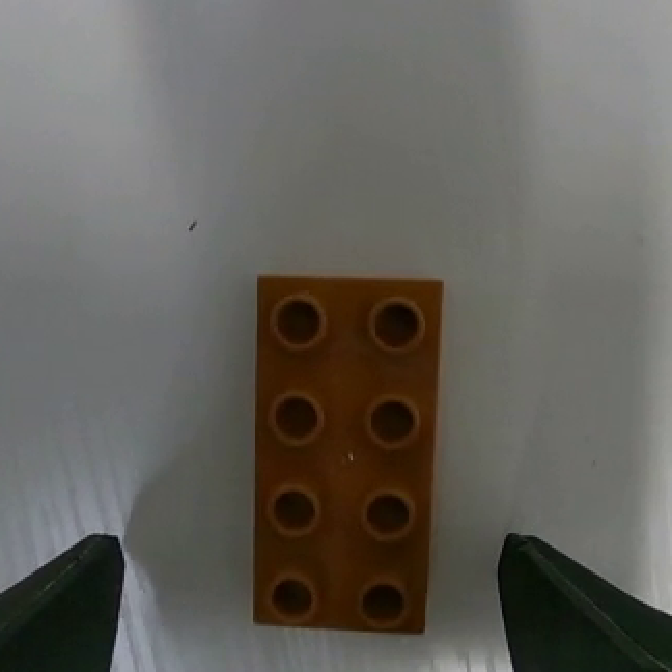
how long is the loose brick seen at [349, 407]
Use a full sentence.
The true length of the loose brick seen at [349, 407], not its pixel size, is 2.4 inches.

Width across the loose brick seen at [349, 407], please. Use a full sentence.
Width-wise, the loose brick seen at [349, 407] comes in at 1.2 inches.

